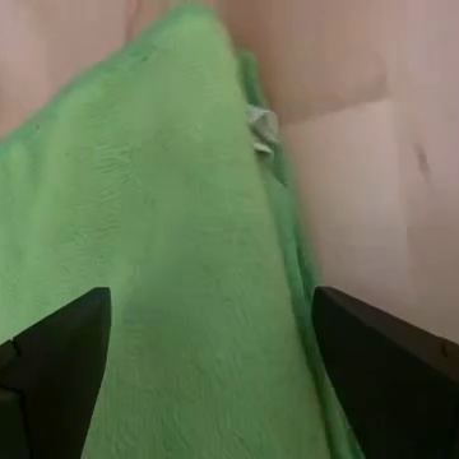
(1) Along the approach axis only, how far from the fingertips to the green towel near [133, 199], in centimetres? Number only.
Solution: 4.0
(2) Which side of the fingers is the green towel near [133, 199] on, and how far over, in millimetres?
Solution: 26 left
